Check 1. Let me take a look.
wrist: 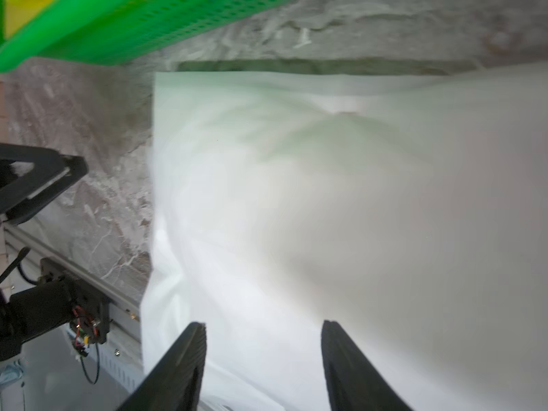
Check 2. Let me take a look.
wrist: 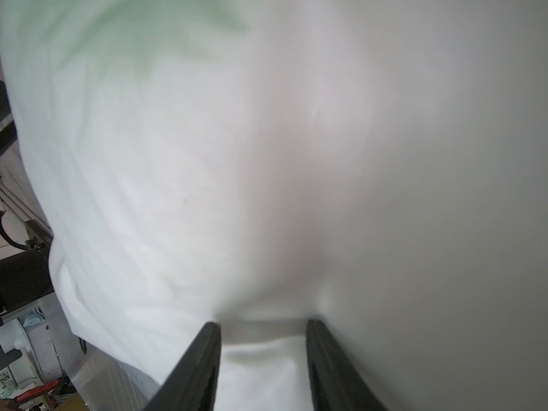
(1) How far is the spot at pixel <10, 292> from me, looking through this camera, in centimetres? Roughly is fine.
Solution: Approximately 27 centimeters.
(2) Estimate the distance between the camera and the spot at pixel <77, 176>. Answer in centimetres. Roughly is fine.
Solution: Approximately 8 centimeters.
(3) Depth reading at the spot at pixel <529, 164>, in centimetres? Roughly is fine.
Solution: Approximately 6 centimeters.
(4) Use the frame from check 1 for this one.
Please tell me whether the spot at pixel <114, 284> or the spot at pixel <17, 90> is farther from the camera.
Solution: The spot at pixel <17, 90>.
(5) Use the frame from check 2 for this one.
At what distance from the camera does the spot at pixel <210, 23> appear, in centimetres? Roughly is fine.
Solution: Approximately 5 centimeters.
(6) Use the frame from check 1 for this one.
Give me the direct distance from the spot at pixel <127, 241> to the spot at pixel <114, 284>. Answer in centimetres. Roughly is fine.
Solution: Approximately 8 centimeters.
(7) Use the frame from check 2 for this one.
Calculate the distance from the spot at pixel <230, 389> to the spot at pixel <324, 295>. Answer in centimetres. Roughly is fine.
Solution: Approximately 7 centimeters.
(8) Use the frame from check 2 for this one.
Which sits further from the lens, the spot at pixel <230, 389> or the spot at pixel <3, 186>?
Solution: The spot at pixel <3, 186>.
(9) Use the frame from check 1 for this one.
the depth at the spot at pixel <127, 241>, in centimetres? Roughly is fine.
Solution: Approximately 29 centimeters.
